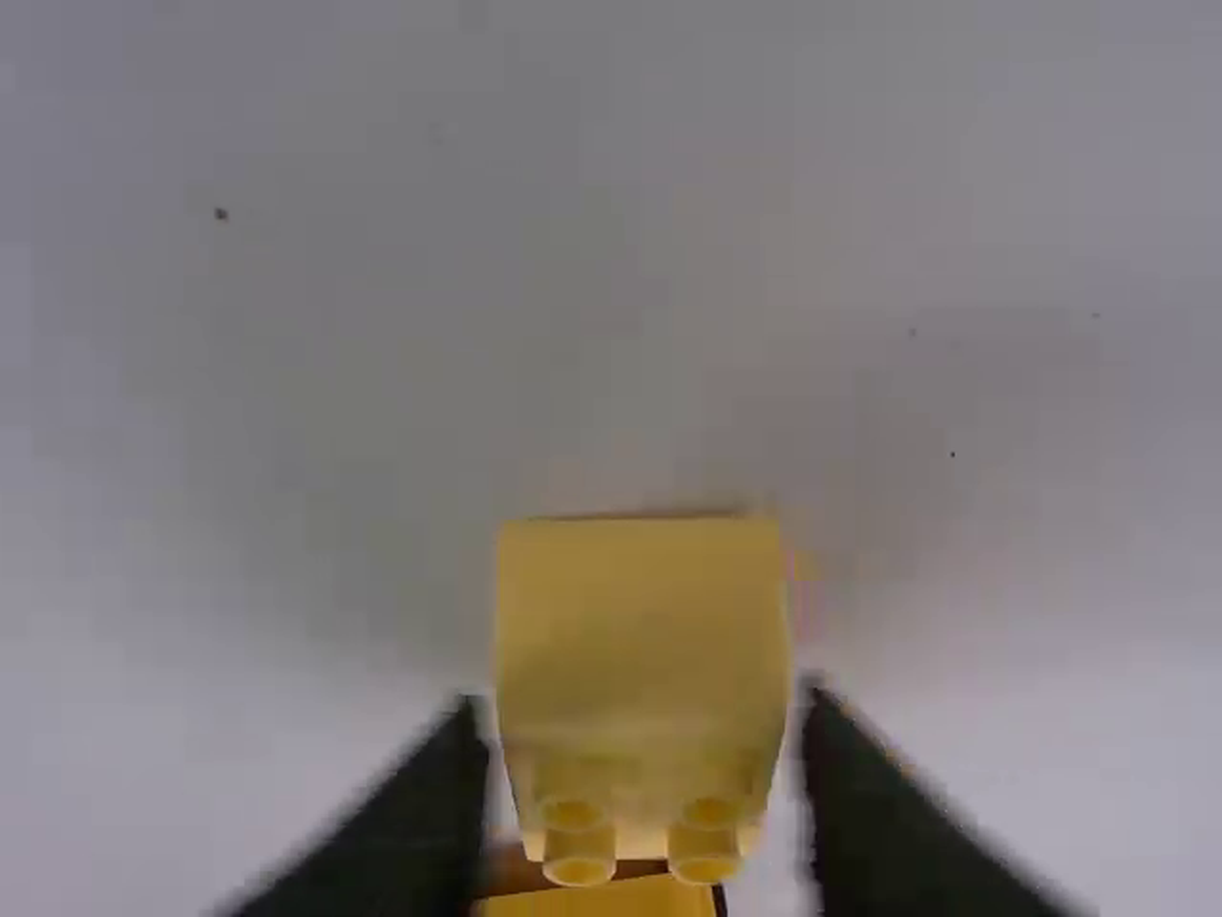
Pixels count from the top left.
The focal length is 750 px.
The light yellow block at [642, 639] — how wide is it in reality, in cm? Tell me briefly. The real-world width of the light yellow block at [642, 639] is close to 3.1 cm.
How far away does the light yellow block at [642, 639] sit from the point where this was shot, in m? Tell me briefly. The light yellow block at [642, 639] sits 0.082 m from the camera.
